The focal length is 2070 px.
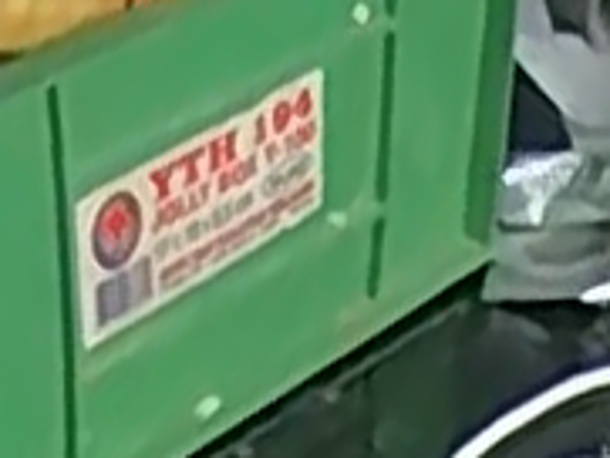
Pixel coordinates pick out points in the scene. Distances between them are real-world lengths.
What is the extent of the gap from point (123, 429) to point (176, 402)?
0.038 feet

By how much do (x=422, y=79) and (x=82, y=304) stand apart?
83mm

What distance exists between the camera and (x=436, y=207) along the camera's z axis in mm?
393

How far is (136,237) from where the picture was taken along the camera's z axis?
33.3 cm

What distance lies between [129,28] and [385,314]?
0.324ft

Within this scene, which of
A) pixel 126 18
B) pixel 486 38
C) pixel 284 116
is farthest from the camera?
pixel 486 38

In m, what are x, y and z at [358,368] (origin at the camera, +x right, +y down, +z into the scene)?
(0.010, 0.026, 0.387)

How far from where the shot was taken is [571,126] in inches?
17.28

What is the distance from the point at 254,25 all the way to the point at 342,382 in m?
0.080

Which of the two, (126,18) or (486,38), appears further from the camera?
(486,38)

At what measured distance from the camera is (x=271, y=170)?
352mm

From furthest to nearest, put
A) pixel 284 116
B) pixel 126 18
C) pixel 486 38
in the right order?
pixel 486 38, pixel 284 116, pixel 126 18

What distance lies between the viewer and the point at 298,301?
0.370m

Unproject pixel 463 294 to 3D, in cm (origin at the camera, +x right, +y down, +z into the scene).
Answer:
(3.1, 1.3, 40.7)

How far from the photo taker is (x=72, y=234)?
1.046ft

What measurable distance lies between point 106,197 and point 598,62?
0.512 feet

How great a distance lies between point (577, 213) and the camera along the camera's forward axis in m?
0.403

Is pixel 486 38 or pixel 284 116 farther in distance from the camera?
pixel 486 38

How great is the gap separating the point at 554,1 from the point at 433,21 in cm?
8.3

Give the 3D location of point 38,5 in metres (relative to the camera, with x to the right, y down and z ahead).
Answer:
(-0.041, -0.034, 0.317)

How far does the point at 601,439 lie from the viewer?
365 millimetres

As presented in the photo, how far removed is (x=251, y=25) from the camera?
0.334 metres
